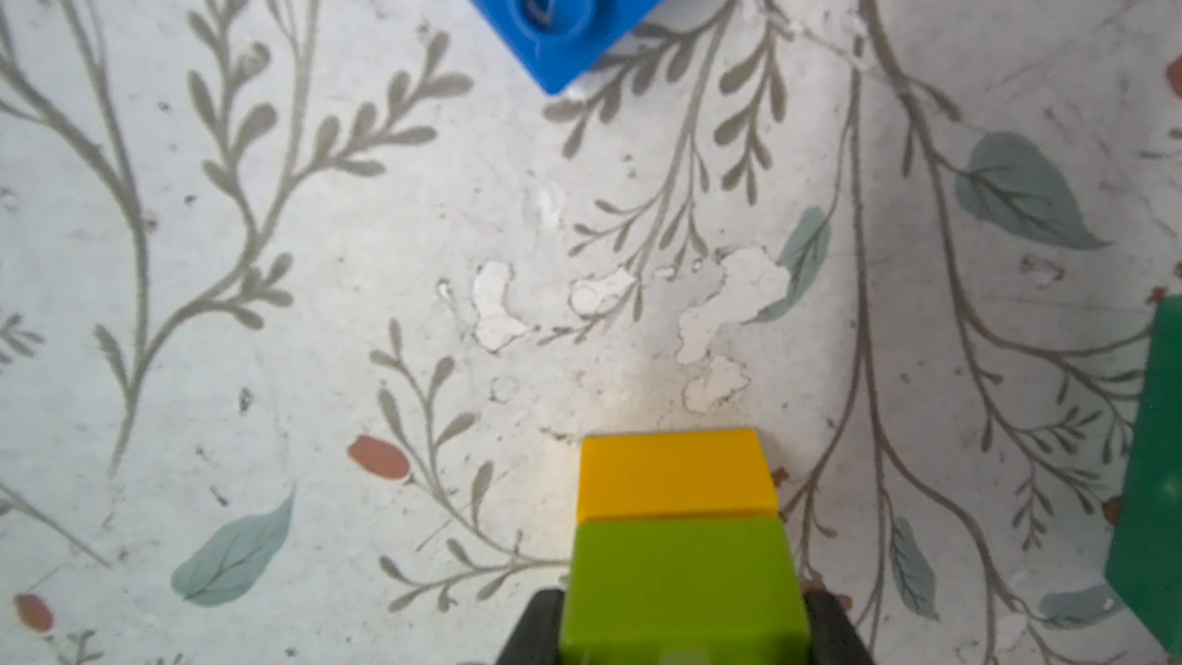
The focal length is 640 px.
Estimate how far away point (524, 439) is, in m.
0.116
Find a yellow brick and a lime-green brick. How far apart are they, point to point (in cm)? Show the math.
Yellow brick: pixel (672, 484), depth ≈ 10.5 cm
Lime-green brick: pixel (682, 599), depth ≈ 8.6 cm
Offset across the image ≈ 0.8 cm
Depth offset = 10.5 - 8.6 = 1.9 cm
Total distance = √(offset across the image² + depth offset²) = √(0.8² + 1.9²) = 2.1 cm
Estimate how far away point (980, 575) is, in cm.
13.8
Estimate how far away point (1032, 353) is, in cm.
12.1
